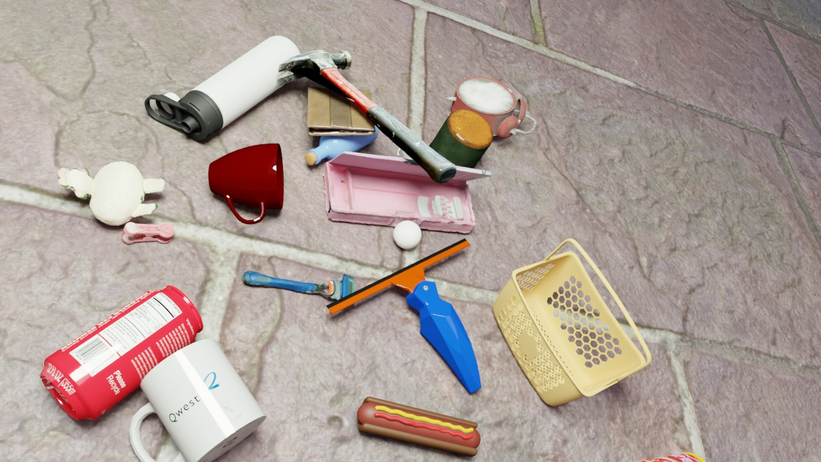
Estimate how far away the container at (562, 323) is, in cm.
78.1
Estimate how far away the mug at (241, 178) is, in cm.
76.2
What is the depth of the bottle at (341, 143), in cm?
88.3
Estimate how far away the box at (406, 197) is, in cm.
85.2
